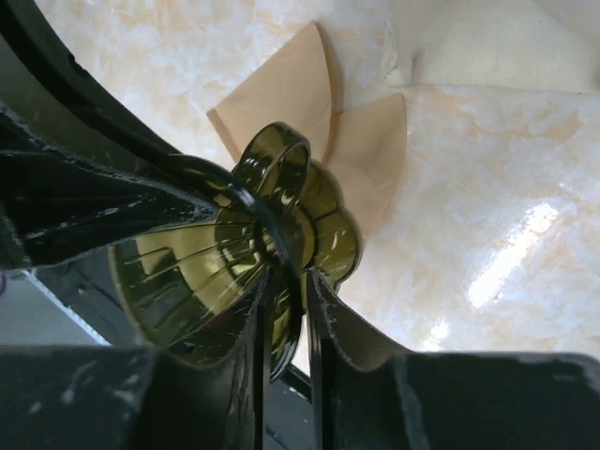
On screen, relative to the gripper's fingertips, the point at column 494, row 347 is lower.
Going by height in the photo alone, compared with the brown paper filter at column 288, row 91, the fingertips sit lower.
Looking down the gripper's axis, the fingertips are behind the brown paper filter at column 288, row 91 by 18.8 centimetres.
